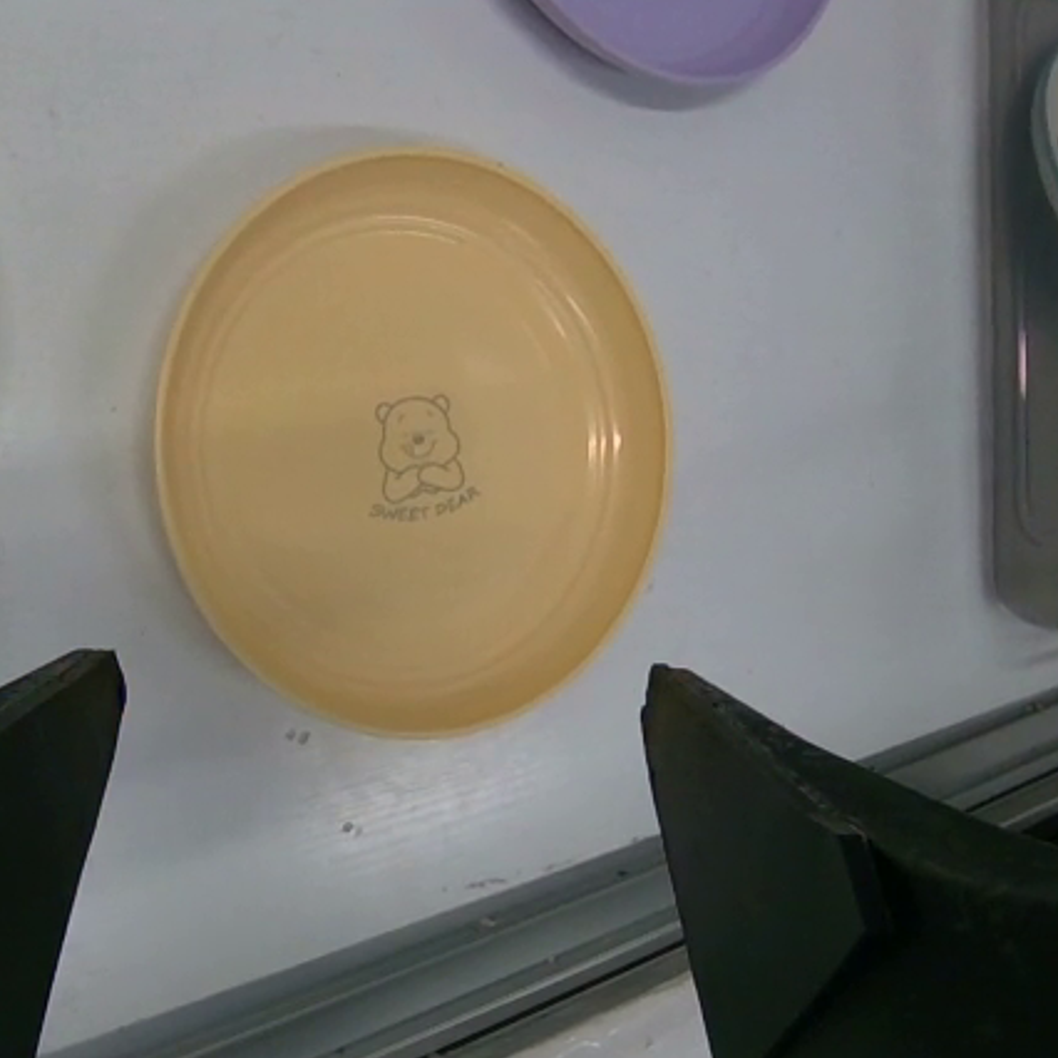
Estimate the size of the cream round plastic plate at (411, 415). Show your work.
Actual size ≈ 19.8 cm
Edges: (413, 150), (413, 733)
Apparent size = 733 - 150 = 583 px
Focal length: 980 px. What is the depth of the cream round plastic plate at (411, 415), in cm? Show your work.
Depth = focal length · actual size / apparent size = 980 · 19.8 / 583 = 33.3 cm
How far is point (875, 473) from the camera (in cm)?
47.3
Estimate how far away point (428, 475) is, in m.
0.354
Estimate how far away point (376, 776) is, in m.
0.357
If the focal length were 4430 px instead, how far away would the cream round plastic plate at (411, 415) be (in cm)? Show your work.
Depth = focal length · actual size / apparent size = 4430 · 19.8 / 583 = 150.5 cm
